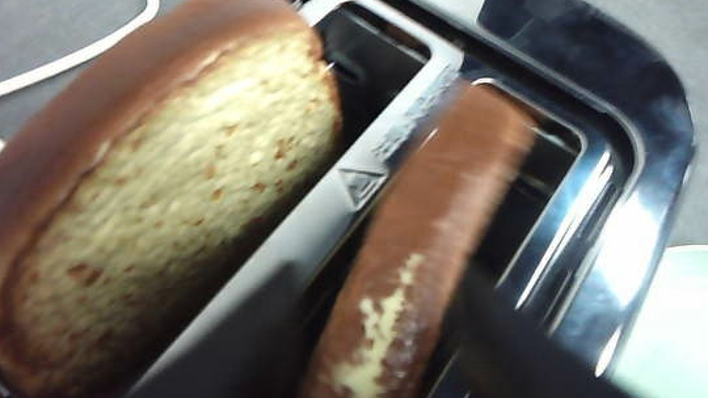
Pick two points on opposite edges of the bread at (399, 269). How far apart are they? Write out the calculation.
True size ≈ 1.9 cm
Endpoints: (358, 251), (454, 294)
Size in pixels = sqrt((454 - 358)^2 + (294 - 251)^2) = 105 px
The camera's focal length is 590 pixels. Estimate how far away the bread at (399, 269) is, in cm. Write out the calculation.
Depth = focal length * true size / size in pixels = 590 * 1.9 / 105 = 10.7 cm
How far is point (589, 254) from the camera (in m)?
0.155
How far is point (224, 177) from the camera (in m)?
0.153
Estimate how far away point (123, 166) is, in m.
0.119
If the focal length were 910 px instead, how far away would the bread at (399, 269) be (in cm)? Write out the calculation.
Depth = focal length * true size / size in pixels = 910 * 1.9 / 105 = 16.5 cm
